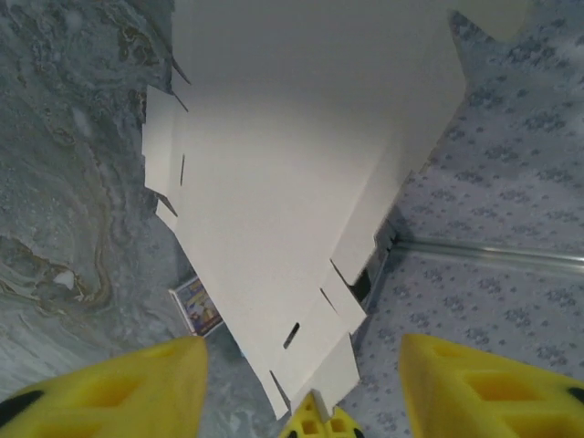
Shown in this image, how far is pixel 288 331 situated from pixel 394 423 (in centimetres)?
62.7

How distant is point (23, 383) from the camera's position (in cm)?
38.2

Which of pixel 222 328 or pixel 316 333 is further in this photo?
pixel 222 328

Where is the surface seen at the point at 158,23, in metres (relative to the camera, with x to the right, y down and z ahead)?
(-0.179, -0.255, 0.460)

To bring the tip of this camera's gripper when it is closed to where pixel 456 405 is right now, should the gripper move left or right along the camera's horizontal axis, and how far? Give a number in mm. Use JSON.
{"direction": "right", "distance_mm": 26}

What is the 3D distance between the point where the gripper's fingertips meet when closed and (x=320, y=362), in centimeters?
15.1

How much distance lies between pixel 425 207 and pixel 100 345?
66.5 centimetres

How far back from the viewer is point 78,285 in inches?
16.30

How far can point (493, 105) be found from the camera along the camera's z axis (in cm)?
49.8

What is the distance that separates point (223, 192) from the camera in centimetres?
30.2

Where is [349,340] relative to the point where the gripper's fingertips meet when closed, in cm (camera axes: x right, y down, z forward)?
(2.8, 3.3, 10.9)

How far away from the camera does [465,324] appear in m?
0.774

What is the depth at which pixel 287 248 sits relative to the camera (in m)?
0.243

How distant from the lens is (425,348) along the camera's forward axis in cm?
7.9

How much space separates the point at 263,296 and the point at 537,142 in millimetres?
477

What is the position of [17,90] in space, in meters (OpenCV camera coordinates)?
(-0.286, -0.132, 0.363)

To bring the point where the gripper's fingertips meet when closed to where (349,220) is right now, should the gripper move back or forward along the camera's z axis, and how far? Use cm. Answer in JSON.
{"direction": "forward", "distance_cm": 8.9}

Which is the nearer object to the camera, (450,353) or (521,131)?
(450,353)

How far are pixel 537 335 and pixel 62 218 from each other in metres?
0.816

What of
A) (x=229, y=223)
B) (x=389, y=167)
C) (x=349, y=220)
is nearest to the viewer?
(x=389, y=167)

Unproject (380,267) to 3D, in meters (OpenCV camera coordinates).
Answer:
(0.211, 0.122, 0.904)

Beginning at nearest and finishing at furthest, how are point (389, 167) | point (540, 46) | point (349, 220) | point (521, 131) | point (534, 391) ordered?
point (534, 391), point (389, 167), point (349, 220), point (540, 46), point (521, 131)

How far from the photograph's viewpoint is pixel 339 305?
203 millimetres

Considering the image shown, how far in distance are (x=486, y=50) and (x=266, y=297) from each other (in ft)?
1.321

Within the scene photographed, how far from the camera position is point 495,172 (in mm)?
609

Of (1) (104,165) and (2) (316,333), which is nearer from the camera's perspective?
(2) (316,333)

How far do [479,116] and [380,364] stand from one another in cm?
58.3
